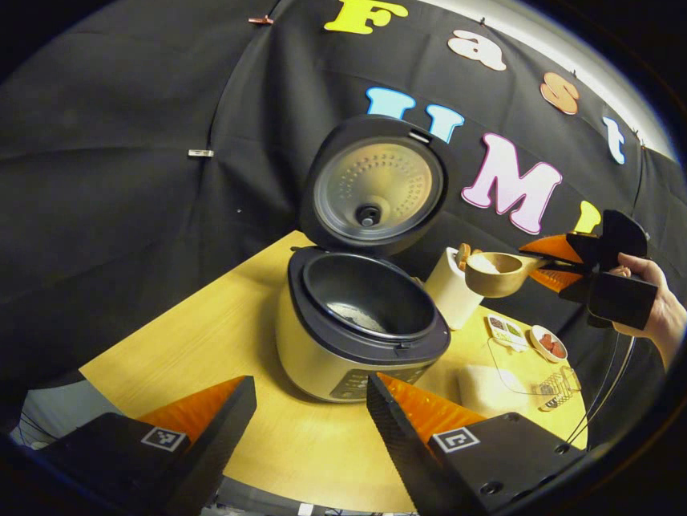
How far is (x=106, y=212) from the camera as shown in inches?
18.31

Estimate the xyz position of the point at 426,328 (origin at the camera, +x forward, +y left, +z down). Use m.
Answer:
(0.306, -0.108, 0.101)

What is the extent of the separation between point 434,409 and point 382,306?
352 mm

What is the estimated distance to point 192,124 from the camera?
2.064 feet

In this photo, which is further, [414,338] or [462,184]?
[462,184]

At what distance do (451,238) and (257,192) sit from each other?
27.62 inches

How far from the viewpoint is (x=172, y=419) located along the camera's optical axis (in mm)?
72

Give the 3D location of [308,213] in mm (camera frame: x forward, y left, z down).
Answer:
(383, 53, -78)

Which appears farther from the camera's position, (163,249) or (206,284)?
(206,284)

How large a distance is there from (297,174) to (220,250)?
0.452 metres

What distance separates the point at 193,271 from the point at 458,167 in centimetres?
96.5

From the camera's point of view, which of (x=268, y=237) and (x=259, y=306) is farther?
(x=268, y=237)

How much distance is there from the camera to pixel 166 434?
0.055 metres

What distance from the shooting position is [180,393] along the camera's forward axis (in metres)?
0.239

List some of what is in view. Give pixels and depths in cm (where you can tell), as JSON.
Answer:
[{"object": "rice cooker", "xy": [355, 347], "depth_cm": 25.5}, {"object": "white chopstick holder", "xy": [450, 298], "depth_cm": 57.5}, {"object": "wooden spoon", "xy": [494, 272]}, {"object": "pot", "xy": [365, 315], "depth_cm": 45.8}]

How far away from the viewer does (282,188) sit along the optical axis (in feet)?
2.789

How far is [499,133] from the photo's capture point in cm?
65.3

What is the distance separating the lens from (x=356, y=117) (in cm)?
30.5
